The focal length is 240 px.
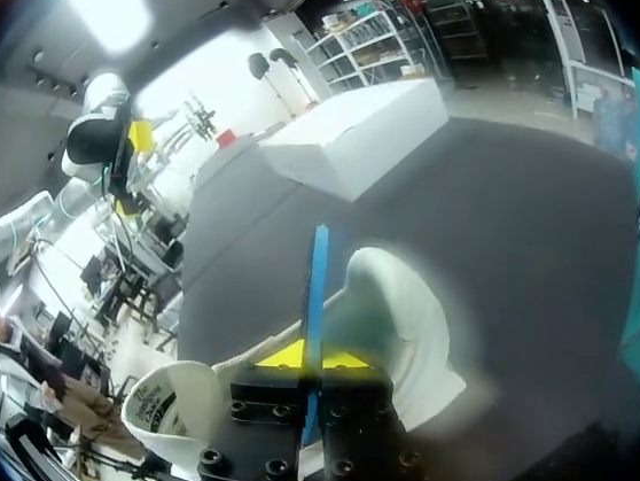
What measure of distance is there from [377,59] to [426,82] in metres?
3.58

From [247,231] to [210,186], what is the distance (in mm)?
892

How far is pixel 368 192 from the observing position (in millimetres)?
361

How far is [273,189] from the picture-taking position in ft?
1.93

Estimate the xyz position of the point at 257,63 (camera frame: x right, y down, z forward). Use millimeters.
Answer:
(-1115, -3249, 3465)

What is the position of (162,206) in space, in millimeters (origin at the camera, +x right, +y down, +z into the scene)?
(-2490, -577, 3238)

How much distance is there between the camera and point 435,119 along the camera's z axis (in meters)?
0.38

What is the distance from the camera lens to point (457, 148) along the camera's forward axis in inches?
12.66

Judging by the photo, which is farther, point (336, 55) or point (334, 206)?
point (336, 55)

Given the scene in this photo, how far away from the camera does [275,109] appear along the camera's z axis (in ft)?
13.52

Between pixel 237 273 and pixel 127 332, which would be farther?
pixel 127 332

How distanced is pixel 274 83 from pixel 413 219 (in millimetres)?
4789

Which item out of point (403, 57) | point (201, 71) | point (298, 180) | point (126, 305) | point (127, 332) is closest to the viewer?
point (298, 180)

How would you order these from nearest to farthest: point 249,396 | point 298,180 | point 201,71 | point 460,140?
point 249,396 → point 460,140 → point 298,180 → point 201,71

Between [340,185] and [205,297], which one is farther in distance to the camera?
[205,297]

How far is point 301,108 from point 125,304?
444.6 centimetres

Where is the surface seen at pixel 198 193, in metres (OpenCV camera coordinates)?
(-0.735, -0.295, 1.333)

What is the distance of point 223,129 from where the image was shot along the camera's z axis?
150.25 inches

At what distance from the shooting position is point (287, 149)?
1.468ft

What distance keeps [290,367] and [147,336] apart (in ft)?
10.11

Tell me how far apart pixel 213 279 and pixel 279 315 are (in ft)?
0.73

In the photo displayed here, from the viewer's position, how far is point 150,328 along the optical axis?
2.23m

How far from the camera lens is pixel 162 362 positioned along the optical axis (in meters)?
1.68
